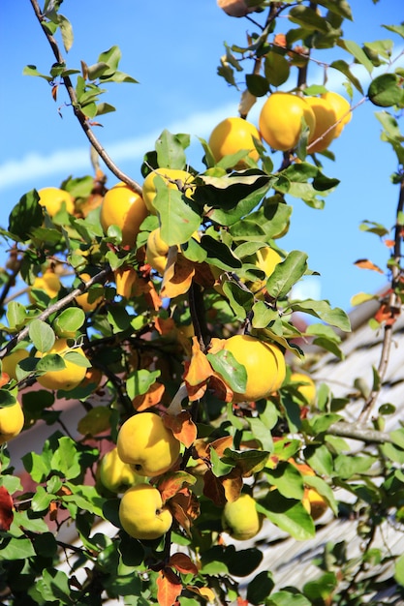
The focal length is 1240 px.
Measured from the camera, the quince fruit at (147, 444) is 1.50 m away.
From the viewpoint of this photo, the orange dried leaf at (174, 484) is 1.53 m away.
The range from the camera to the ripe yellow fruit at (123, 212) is 1.76 m.
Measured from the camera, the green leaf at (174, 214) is 1.43 m away.
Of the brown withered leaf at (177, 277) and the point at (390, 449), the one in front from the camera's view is the brown withered leaf at (177, 277).
